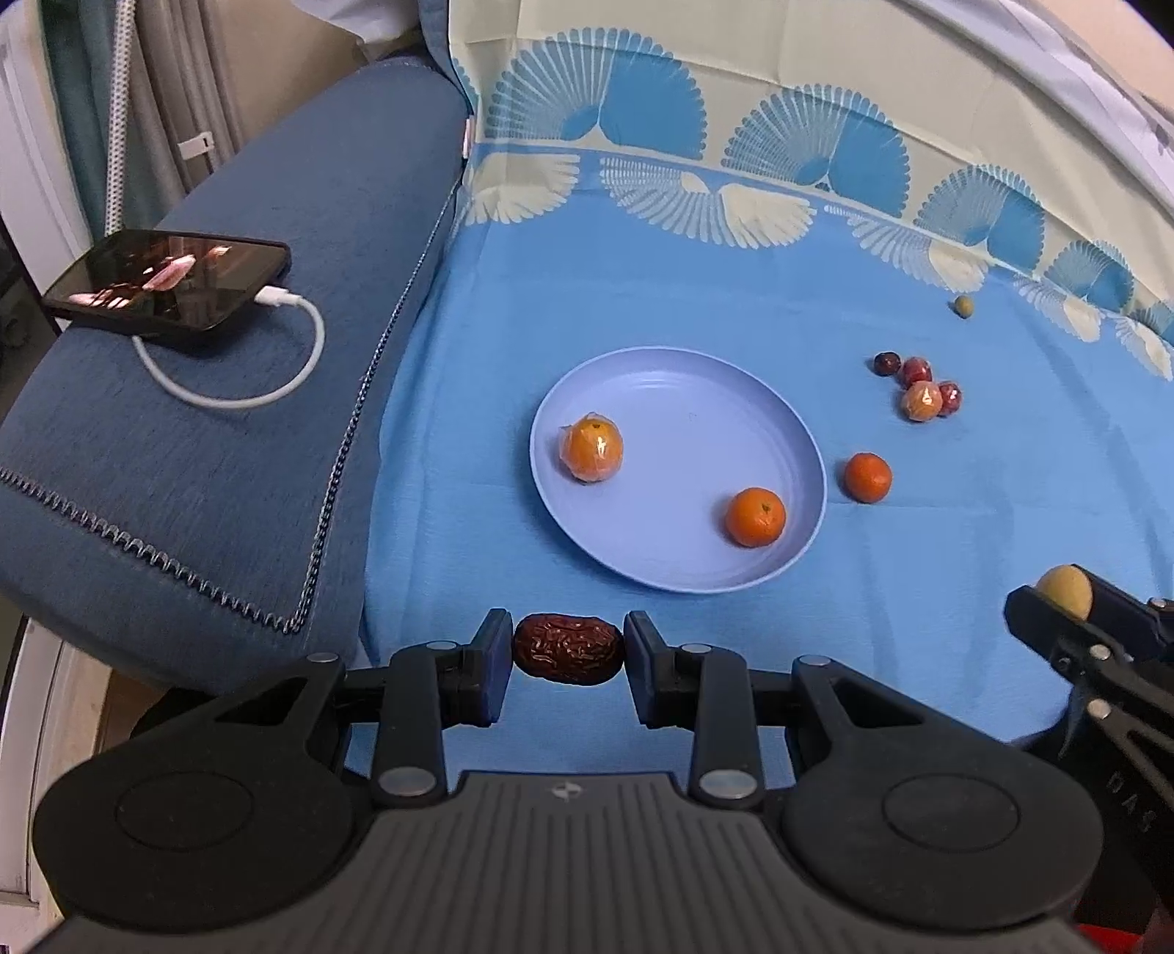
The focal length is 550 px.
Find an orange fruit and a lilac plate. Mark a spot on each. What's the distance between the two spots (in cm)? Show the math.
Orange fruit: at (756, 518), depth: about 31.9 cm
Lilac plate: at (706, 432), depth: about 38.2 cm
Gap in the image plane: about 6.0 cm
Depth gap = 38.2 - 31.9 = 6.3 cm
Total distance = sqrt(gap in the image plane^2 + depth gap^2) = sqrt(6.0^2 + 6.3^2) = 8.7 cm
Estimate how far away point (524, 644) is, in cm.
13.2
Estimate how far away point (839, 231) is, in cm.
57.3
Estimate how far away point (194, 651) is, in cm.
17.6
